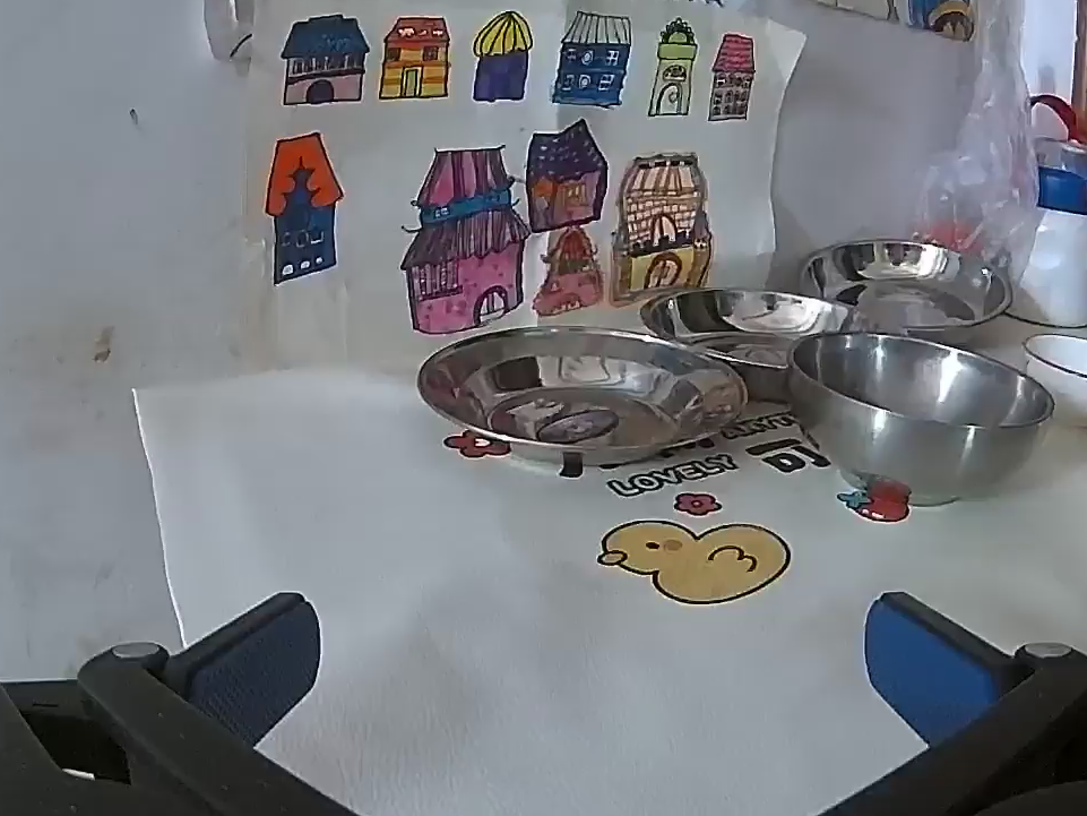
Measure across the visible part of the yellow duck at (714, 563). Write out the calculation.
Actual size ≈ 7.3 cm
Edge pixels: (597, 559), (788, 567)
Size in the image = √((788 − 597)² + (567 − 559)²) = 191 px
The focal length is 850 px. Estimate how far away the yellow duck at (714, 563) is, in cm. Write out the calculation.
Depth = focal length × actual size ÷ size in the image = 850 × 7.3 ÷ 191 = 32.5 cm
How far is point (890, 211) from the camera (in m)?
0.697
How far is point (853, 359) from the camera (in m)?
0.407
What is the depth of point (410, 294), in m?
0.499
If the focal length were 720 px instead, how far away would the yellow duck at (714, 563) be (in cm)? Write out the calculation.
Depth = focal length × actual size ÷ size in the image = 720 × 7.3 ÷ 191 = 27.5 cm
